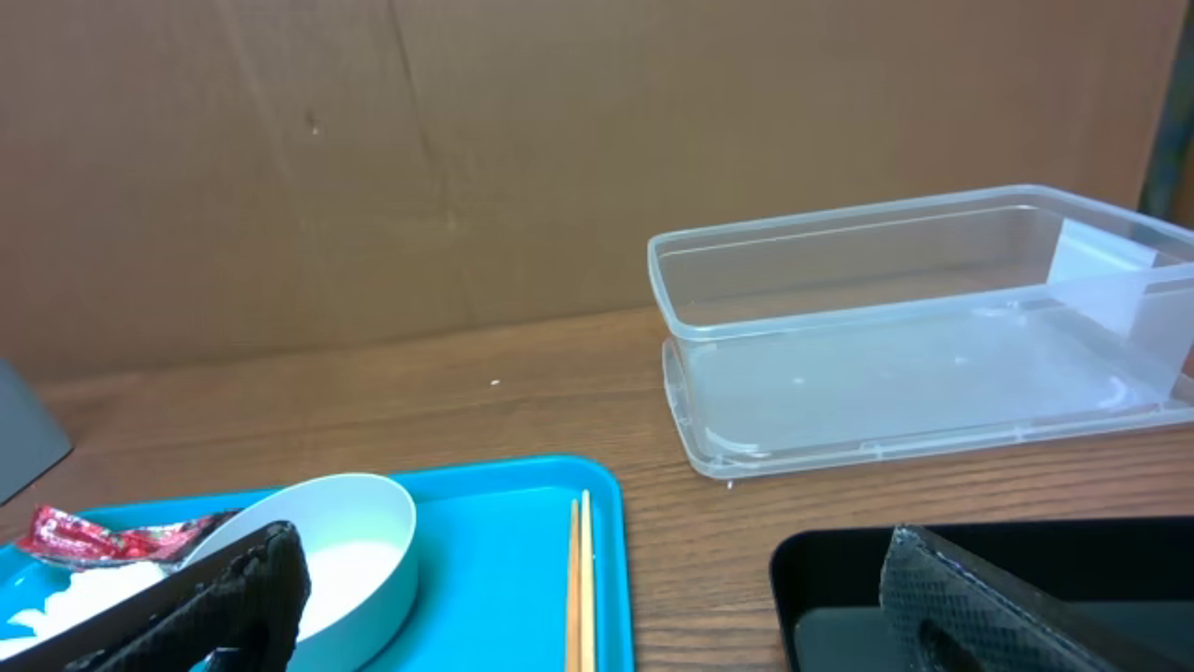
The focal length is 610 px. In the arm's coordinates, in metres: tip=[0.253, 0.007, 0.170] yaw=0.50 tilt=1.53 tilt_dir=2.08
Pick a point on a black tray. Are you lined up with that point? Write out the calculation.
Black tray: pixel (1112, 566)
Spot straight below the gripper: below the picture
Error right in the picture ≈ 0.199 m
Error up in the picture ≈ 0.117 m
Picture right, in the arm's axes = (cos(yaw), sin(yaw)) = (cos(0.50), sin(0.50)) = (0.878, 0.479)
Picture up, in the arm's axes = (-sin(yaw), cos(yaw)) = (-0.479, 0.878)
Move = error right × picture right + error up × picture up = 0.199 × (0.878, 0.479) + 0.117 × (-0.479, 0.878) = (0.119, 0.198) m
Goal = tip + move = (0.253, 0.007) + (0.119, 0.198) = (0.372, 0.205) m
Distance to move = √(0.119² + 0.198²) = 0.231 m
Lined up (within 0.02 m)? 0.231 ≥ 0.02, so no
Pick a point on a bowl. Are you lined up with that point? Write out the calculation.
Bowl: pixel (349, 510)
Spot straight below the gripper: below the picture
Error right in the picture ≈ -0.169 m
Error up in the picture ≈ 0.201 m
Picture right, in the arm's axes = (cos(yaw), sin(yaw)) = (cos(0.50), sin(0.50)) = (0.878, 0.479)
Picture up, in the arm's axes = (-sin(yaw), cos(yaw)) = (-0.479, 0.878)
Move = error right × picture right + error up × picture up = -0.169 × (0.878, 0.479) + 0.201 × (-0.479, 0.878) = (-0.245, 0.096) m
Goal = tip + move = (0.253, 0.007) + (-0.245, 0.096) = (0.008, 0.103) m
Distance to move = √((-0.245)² + 0.096²) = 0.263 m
Lined up (within 0.02 m)? 0.263 ≥ 0.02, so no
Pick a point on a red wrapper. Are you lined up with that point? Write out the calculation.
Red wrapper: pixel (68, 542)
Spot straight below the gripper: below the picture
Error right in the picture ≈ -0.349 m
Error up in the picture ≈ 0.199 m
Picture right, in the arm's axes = (cos(yaw), sin(yaw)) = (cos(0.50), sin(0.50)) = (0.878, 0.479)
Picture up, in the arm's axes = (-sin(yaw), cos(yaw)) = (-0.479, 0.878)
Move = error right × picture right + error up × picture up = -0.349 × (0.878, 0.479) + 0.199 × (-0.479, 0.878) = (-0.402, 0.008) m
Goal = tip + move = (0.253, 0.007) + (-0.402, 0.008) = (-0.149, 0.015) m
Distance to move = √((-0.402)² + 0.008²) = 0.402 m
Lined up (within 0.02 m)? 0.402 ≥ 0.02, so no
